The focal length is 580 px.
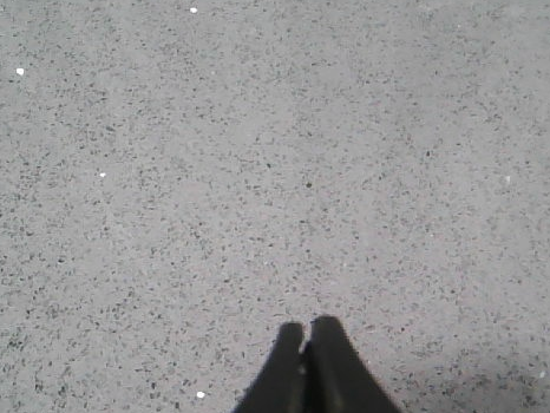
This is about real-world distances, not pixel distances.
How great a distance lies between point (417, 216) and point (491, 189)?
4.7cm

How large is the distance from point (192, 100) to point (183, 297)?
0.436 ft

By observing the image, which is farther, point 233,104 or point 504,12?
point 504,12

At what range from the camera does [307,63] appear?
382mm

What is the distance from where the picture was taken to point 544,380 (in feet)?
0.881

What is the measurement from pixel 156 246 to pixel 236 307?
0.057m

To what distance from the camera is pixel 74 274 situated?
30.9cm

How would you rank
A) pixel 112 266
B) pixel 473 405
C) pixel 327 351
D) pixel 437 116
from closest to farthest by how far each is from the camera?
pixel 327 351 → pixel 473 405 → pixel 112 266 → pixel 437 116

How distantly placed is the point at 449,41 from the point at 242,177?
173 millimetres

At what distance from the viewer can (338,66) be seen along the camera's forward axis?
1.245 ft

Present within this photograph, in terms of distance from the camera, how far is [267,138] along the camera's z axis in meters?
0.350

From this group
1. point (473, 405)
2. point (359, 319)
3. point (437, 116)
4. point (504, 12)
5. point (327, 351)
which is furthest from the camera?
point (504, 12)

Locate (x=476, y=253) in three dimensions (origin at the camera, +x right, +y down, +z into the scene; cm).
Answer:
(10.7, 2.5, 30.4)

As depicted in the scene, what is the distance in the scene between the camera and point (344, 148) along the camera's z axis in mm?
344

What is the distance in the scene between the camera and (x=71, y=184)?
339 mm

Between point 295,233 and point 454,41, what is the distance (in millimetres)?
181

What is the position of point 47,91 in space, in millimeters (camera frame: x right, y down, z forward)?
(-143, -73, 379)

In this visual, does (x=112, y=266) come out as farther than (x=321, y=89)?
No

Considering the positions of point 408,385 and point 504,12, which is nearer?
point 408,385

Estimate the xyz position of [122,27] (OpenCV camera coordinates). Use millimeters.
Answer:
(-104, -123, 407)

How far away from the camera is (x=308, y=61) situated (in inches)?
15.06

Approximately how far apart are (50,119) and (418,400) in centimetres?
26.7

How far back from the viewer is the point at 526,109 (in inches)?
13.92
